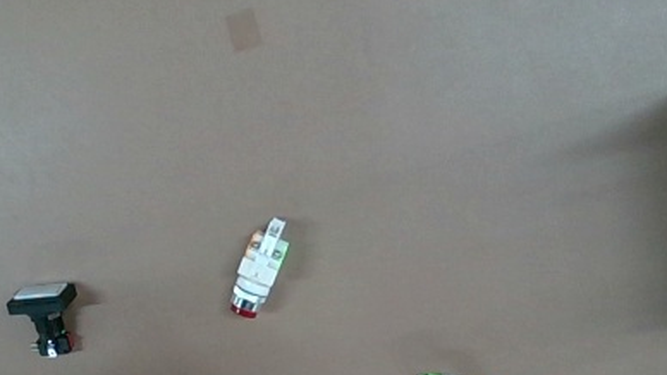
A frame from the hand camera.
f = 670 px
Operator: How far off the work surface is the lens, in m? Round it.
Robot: 0.55 m.
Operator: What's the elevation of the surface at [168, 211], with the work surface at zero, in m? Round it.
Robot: 0.00 m.
